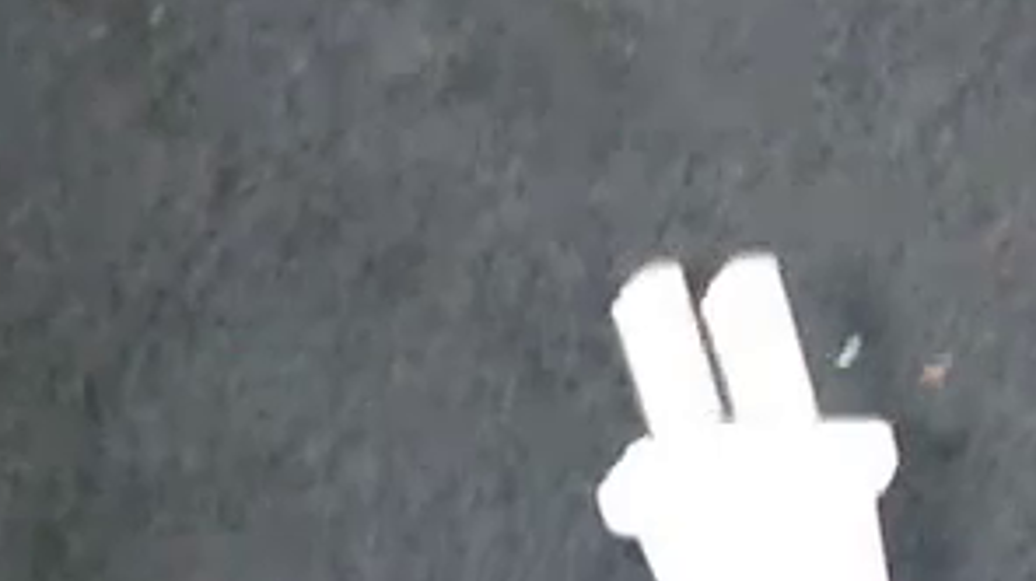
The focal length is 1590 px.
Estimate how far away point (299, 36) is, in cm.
13.5
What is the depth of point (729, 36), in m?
0.134
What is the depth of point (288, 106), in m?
0.136
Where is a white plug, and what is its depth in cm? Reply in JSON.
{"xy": [747, 495], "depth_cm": 13.1}
